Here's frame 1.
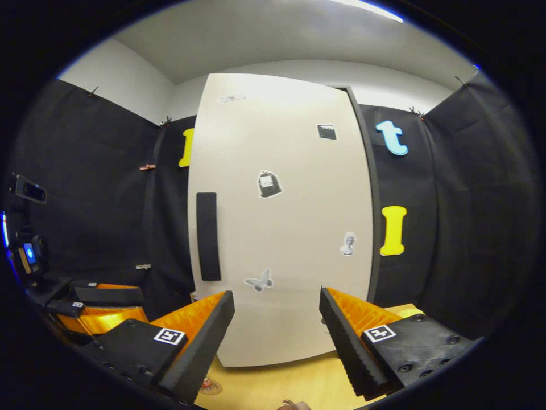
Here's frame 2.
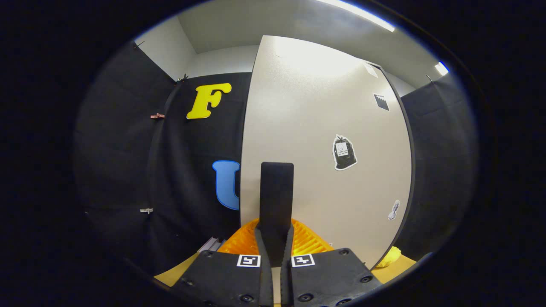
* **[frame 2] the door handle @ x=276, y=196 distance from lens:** 13.7 cm.
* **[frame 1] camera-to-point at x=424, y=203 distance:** 79.6 cm.
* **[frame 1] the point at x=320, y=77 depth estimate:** 107.0 cm.
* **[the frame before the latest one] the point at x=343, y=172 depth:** 36.0 cm.
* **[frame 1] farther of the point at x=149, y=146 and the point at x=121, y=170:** The point at x=149, y=146.
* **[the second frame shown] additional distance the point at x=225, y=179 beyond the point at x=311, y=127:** 47.7 cm.
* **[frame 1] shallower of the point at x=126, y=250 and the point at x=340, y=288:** The point at x=340, y=288.
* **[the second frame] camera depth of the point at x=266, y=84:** 22.5 cm.
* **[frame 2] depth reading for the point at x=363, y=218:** 17.1 cm.
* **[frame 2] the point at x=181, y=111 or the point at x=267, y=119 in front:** The point at x=267, y=119.
